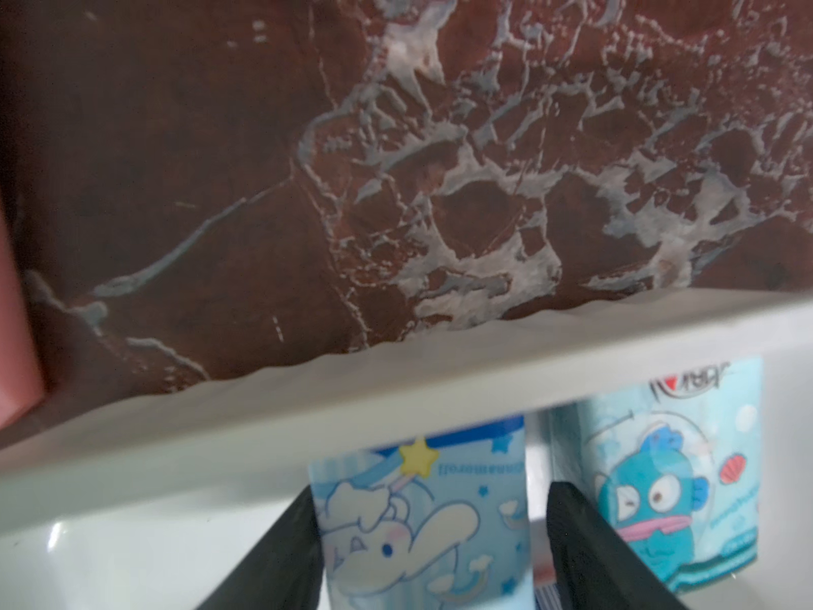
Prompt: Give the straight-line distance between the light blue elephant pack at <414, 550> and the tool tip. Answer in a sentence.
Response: The Euclidean distance from the gripper fingertips to the light blue elephant pack at <414, 550> is 0.020 m.

